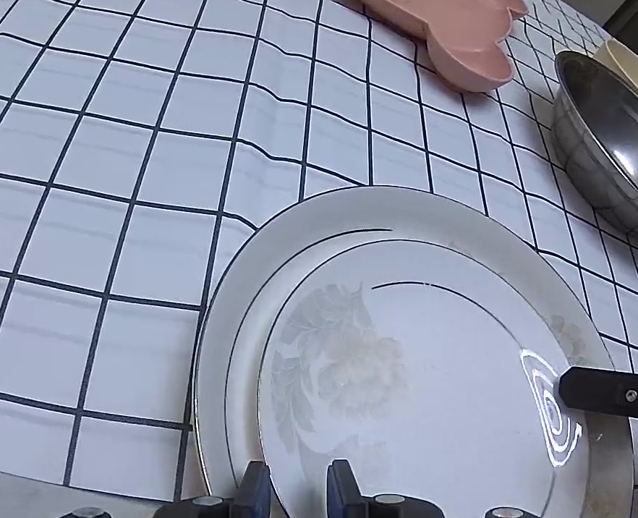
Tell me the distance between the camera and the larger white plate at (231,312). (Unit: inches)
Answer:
7.2
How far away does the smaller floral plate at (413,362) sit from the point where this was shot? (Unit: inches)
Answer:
8.1
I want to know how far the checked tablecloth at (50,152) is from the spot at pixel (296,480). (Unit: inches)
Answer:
7.1
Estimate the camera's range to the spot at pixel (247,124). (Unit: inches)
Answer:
11.0
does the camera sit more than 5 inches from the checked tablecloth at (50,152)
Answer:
Yes.
